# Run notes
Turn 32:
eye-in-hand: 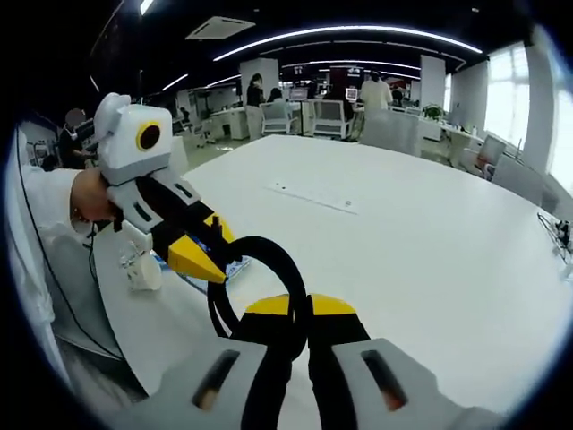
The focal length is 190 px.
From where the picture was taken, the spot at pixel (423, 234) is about 1.2 ft away.
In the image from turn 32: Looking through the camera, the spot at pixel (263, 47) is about 13.0 ft away.
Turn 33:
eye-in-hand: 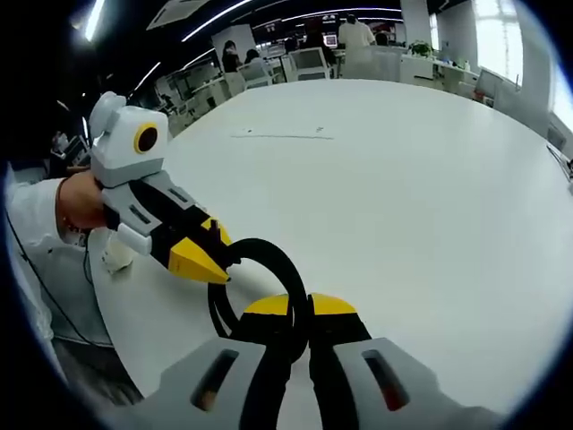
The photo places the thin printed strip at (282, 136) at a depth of 1.3 ft.
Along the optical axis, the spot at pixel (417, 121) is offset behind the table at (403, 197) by 0.4 ft.
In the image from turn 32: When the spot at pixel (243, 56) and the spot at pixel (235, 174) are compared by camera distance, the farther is the spot at pixel (243, 56).
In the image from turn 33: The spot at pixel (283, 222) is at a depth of 0.8 ft.
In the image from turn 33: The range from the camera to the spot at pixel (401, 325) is 0.4 ft.
